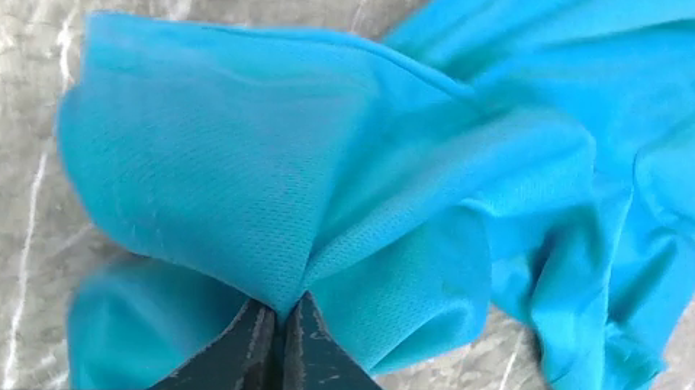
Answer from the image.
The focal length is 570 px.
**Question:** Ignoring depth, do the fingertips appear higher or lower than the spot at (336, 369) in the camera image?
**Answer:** The fingertips are higher in the camera image.

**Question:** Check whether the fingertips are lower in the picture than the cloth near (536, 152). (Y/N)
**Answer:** Y.

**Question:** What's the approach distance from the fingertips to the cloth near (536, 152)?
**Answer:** Close to 8.3 cm.

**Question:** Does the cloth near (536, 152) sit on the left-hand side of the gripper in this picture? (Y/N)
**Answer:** N

